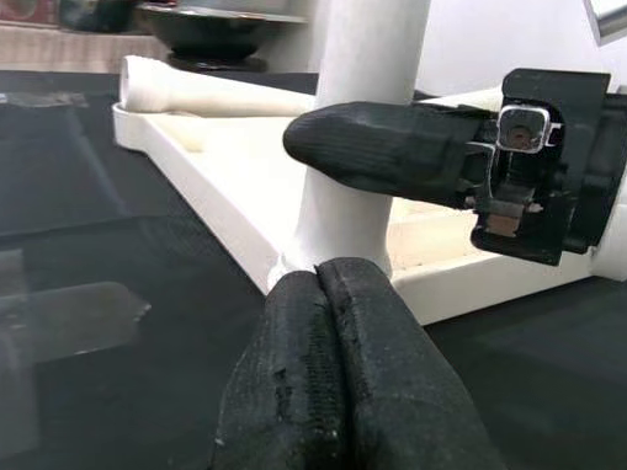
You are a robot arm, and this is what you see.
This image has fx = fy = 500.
Q: Depth ordering question: the surface at (267, 350) in front of the surface at (540, 105) relative to the camera? (Y/N)
A: Y
Q: the camera and the surface at (371, 348) less than 11 cm apart? (Y/N)
A: Y
Q: Would you say the surface at (407, 380) or the surface at (174, 311) is farther from the camera?
A: surface at (174, 311)
Q: The surface at (343, 180) is how far from the camera (cm)?
A: 17.2
Q: Tell me how far it is between the surface at (267, 350) and the surface at (371, 348). Answer in cm.
A: 1.4
Q: What is the distance between the camera and the surface at (181, 268) (cm)?
A: 28.0
Q: Next, the distance between the surface at (181, 268) and the surface at (343, 180). Answer in cm.
A: 14.3
Q: Calculate the distance from the surface at (174, 311) to the surface at (540, 105). Answer in cm.
A: 18.2
